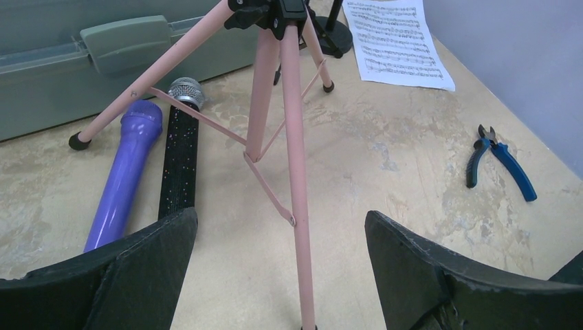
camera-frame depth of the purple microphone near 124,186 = 13.1 inches
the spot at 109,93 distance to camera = 15.1 inches
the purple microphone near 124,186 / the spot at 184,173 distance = 2.6 inches
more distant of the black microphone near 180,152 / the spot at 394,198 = The spot at 394,198
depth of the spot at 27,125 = 14.1 inches
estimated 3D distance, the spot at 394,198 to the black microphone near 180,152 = 12.0 inches
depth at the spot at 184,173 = 14.0 inches
